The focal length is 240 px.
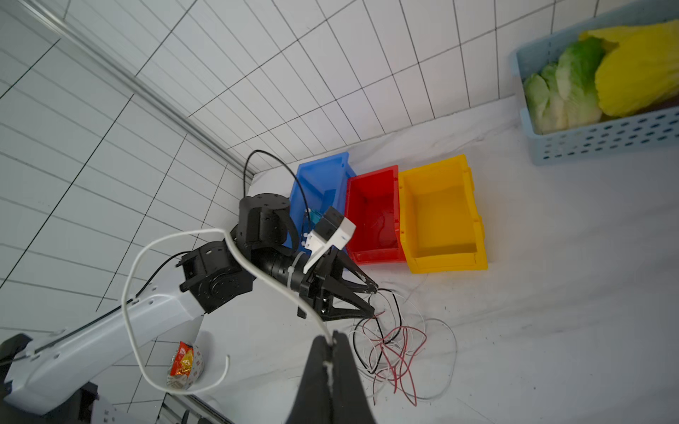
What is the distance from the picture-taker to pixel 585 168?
0.38 m

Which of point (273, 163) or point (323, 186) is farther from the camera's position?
point (273, 163)

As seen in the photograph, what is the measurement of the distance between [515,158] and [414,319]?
334 millimetres

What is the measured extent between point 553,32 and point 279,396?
0.83 meters

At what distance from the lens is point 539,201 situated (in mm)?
390

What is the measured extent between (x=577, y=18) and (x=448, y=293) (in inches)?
18.59

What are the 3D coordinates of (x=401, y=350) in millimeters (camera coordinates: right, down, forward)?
(125, 223, 411)

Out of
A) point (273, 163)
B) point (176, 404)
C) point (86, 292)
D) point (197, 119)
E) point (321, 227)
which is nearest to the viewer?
point (321, 227)

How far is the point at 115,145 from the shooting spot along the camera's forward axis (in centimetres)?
67.1

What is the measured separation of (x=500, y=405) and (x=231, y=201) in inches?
36.83

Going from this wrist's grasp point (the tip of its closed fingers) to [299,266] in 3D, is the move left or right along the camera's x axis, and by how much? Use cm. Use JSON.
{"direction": "left", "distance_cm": 4.1}

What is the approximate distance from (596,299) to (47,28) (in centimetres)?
120.8

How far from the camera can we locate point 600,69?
336mm

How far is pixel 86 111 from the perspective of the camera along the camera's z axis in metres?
0.63

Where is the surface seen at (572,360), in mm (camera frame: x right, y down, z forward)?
(308, 175, 300)

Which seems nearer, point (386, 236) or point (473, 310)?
point (473, 310)

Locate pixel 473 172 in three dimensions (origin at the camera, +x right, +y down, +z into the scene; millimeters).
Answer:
(285, -73, 472)

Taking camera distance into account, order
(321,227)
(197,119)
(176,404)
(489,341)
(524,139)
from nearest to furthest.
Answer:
1. (321,227)
2. (489,341)
3. (524,139)
4. (176,404)
5. (197,119)

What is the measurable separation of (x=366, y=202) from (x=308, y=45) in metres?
0.36

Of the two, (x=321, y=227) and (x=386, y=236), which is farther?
(x=386, y=236)

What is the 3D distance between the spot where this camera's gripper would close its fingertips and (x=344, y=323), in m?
0.43

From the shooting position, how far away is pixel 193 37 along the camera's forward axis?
0.56 metres

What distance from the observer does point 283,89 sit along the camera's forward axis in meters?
0.64

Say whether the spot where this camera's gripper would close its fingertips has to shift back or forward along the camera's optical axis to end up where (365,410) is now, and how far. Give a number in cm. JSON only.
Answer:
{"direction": "back", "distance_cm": 3.5}

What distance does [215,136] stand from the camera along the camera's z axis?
87.4 cm

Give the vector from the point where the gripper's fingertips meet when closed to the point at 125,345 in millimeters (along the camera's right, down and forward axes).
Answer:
(-256, 104, 201)

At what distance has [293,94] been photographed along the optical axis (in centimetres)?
64.7
